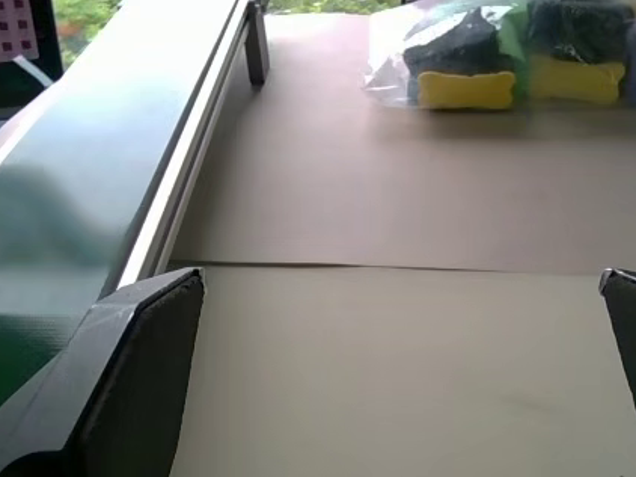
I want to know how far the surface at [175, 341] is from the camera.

8.9 cm

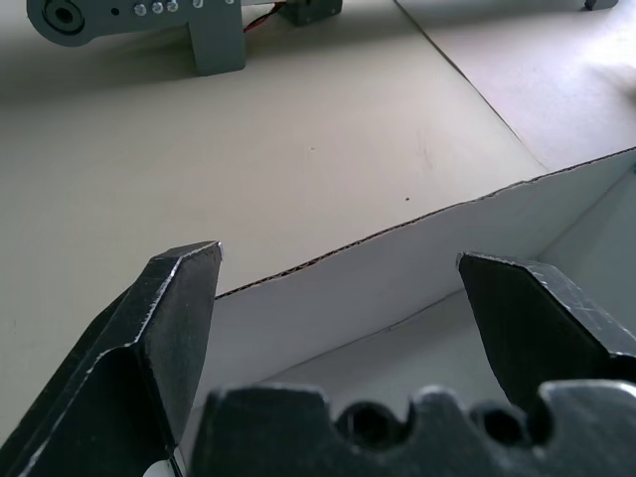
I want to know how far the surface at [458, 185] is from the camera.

26.9 cm

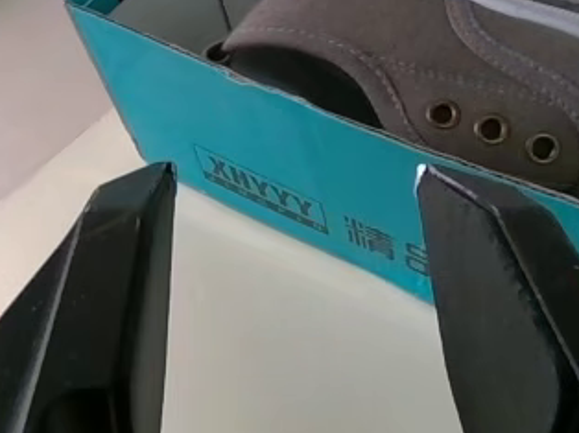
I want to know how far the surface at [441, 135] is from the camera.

18.7 cm

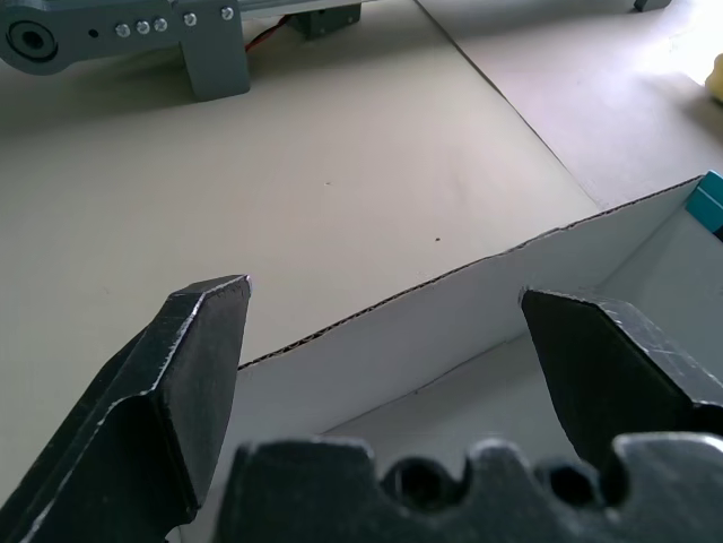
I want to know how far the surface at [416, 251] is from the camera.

25.2 cm

